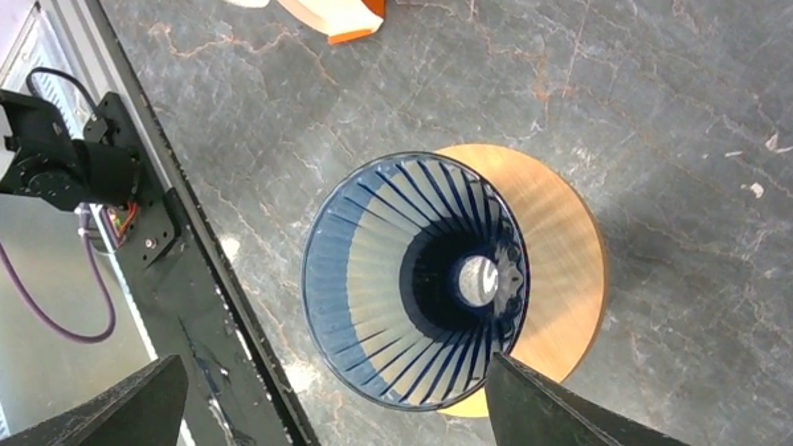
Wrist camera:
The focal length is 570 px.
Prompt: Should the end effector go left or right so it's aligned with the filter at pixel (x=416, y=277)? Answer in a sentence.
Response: To center on the filter at pixel (x=416, y=277), the arm must translate right.

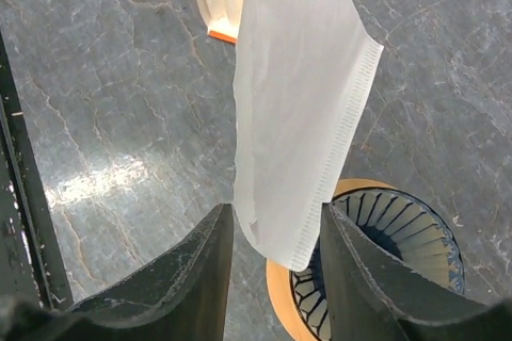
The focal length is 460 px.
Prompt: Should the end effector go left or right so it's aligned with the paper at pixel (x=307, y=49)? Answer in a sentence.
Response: To center on the paper at pixel (x=307, y=49), the arm must translate right.

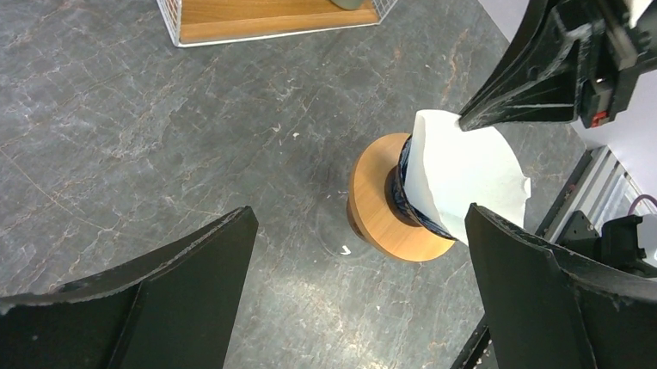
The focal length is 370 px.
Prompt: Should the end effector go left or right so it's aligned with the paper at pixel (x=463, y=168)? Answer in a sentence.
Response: To center on the paper at pixel (x=463, y=168), the arm must translate right.

